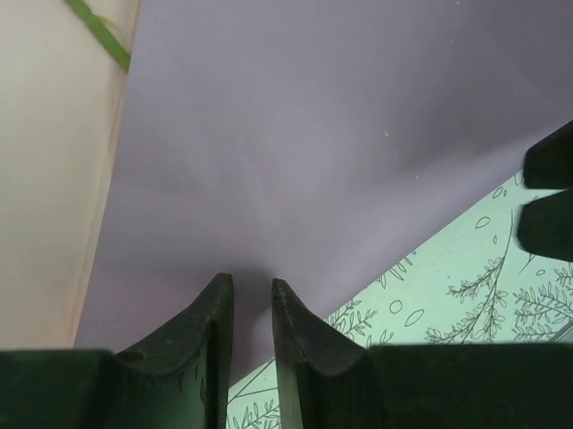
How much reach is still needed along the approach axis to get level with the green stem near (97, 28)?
About 60 mm
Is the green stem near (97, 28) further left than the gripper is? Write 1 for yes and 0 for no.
1
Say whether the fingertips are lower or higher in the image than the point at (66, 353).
Higher
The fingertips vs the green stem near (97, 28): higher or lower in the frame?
Lower
